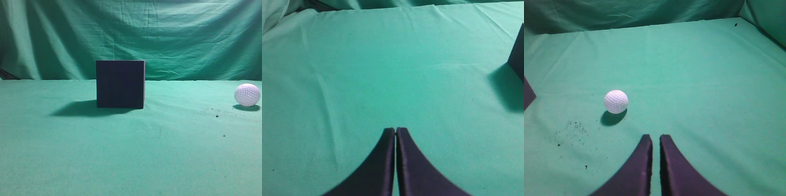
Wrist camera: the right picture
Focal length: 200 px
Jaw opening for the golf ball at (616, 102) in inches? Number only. 1.6
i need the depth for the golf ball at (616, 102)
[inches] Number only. 12.8
